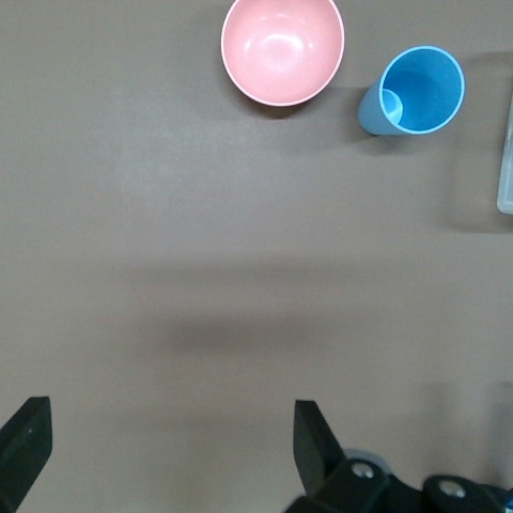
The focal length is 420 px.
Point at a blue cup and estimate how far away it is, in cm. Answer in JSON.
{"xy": [416, 96], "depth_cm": 47.3}
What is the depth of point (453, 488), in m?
0.09
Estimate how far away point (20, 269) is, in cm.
55.4
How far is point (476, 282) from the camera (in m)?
0.54
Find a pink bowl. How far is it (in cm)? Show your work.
Position in the image: (282, 45)
Edge pixels: (222, 52), (342, 52)
Apparent size = 342 - 222 = 120 px
Actual size: about 13.3 cm
Distance = focal length * actual size / apparent size = 420 * 13.3 / 120 = 46.5 cm
